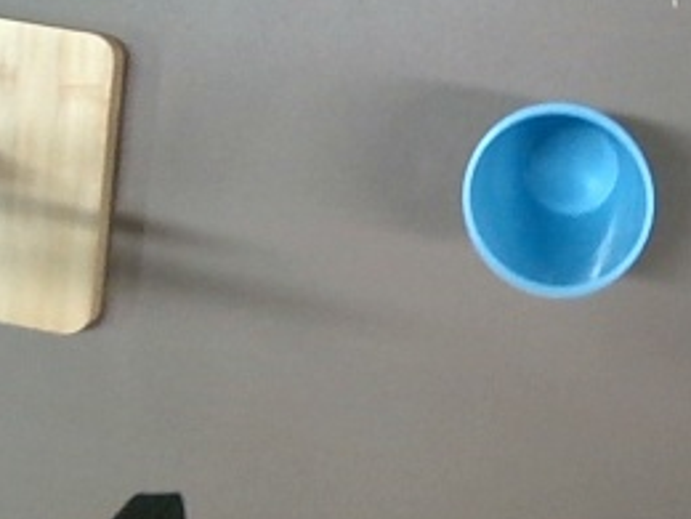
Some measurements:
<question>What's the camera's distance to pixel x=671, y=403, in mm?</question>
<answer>523 mm</answer>
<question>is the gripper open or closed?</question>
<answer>can't tell from this view</answer>
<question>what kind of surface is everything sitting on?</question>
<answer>a plain grey surface</answer>
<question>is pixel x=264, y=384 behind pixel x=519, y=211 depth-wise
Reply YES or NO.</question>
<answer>YES</answer>
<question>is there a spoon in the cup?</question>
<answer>no, it's empty</answer>
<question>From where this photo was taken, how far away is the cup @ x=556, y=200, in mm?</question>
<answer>513 mm</answer>
